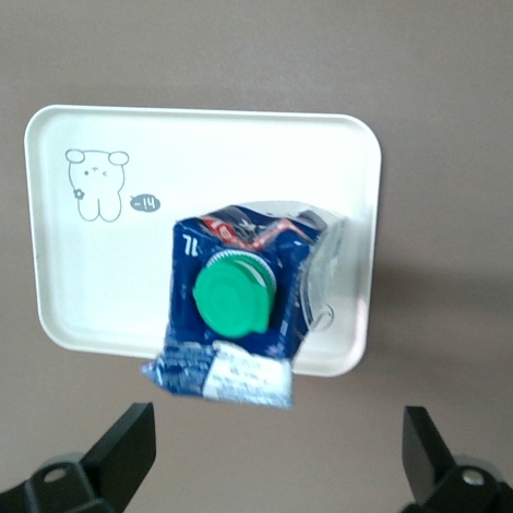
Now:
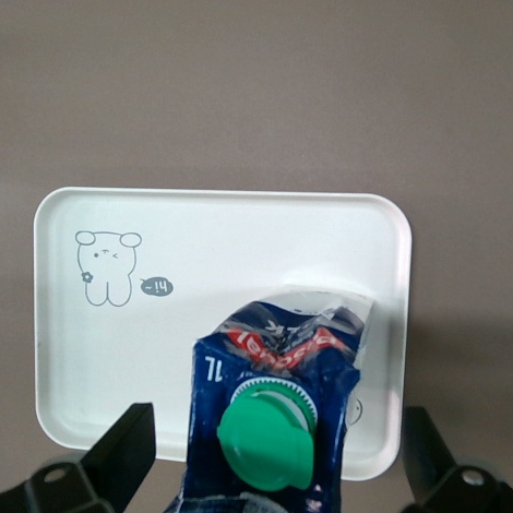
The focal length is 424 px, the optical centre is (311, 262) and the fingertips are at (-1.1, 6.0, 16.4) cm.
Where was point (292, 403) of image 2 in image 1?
[254, 269]
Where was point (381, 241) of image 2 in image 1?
[353, 161]
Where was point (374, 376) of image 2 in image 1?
[345, 285]
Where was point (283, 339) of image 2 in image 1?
[253, 233]
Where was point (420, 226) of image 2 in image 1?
[390, 147]
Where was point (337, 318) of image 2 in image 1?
[302, 216]
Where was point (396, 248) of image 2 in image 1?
[367, 168]
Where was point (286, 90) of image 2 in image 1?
[265, 9]
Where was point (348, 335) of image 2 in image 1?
[309, 228]
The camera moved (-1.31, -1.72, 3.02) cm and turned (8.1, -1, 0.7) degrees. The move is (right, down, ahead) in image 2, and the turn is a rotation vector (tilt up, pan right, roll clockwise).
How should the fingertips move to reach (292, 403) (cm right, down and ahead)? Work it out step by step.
In image 1: (254, 269)
Lens distortion: small
Corrected for the turn = (254, 269) rotated by (-8.1, 1, -0.7) degrees = (261, 330)
Parallax in y = 330 - 403 = -73 px
Pixels from centre = 330 - 262 = 68 px
Depth = (focal length * move down - pixels from centre * move ahead) / parallax = (424 * (-1.72) - 68 * 3.02) / (-73) = (-729.28 - 205.36) / (-73) = -934.64 / (-73) = 12.8 cm
Right of the camera = (x - centre x) * depth / focal length = (292 - 311) * 12.8 / 424 = -0.6 cm
Down from the camera = (y - centre y) * depth / focal length = (403 - 262) * 12.8 / 424 = 4.3 cm
Offset = (right, down, depth) - fingertips = (-0.6, 4.3, 12.8) - (-1.1, 6.0, 16.4) = (0.5, -1.7, -3.6) cm
Is that point where the fingertips would close? no
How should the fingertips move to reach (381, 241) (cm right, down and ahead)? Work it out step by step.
In image 1: (353, 161)
Lens distortion: small
Corrected for the turn = (353, 161) rotated by (-8.1, 1, -0.7) degrees = (359, 222)
Parallax in x = 359 - 381 = -22 px
Pixels from centre = 359 - 311 = 48 px
Depth = (focal length * move right - pixels from centre * move ahead) / parallax = (424 * (-1.31) - 48 * 3.02) / (-22) = (-555.44 - 144.96) / (-22) = -700.4 / (-22) = 31.8 cm
Right of the camera = (x - centre x) * depth / focal length = (381 - 311) * 31.8 / 424 = 5.2 cm
Down from the camera = (y - centre y) * depth / focal length = (241 - 262) * 31.8 / 424 = -1.6 cm
Offset = (right, down, depth) - fingertips = (5.2, -1.6, 31.8) - (-1.1, 6.0, 16.4) = (6.3, -7.6, 15.4) cm
Is that point where the fingertips would close? no
